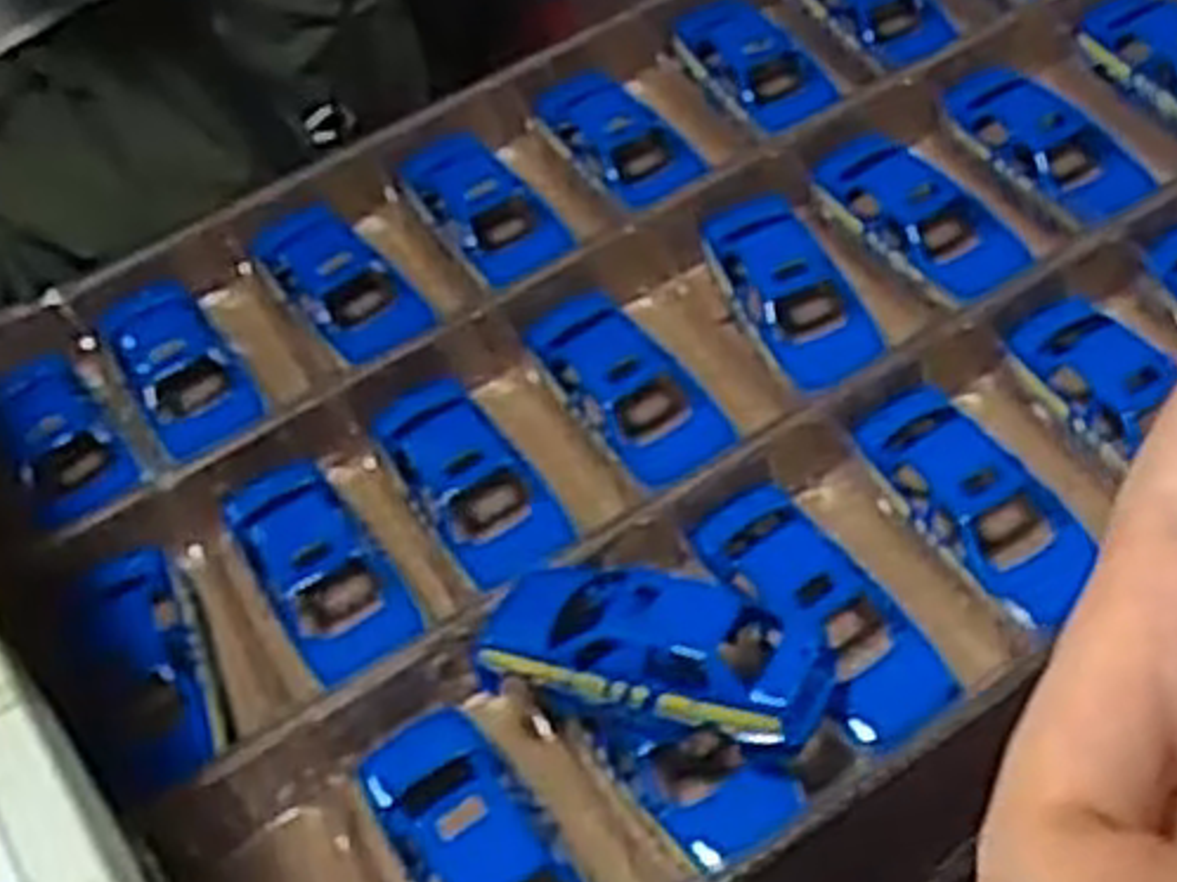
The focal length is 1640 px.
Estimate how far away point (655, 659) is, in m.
0.576
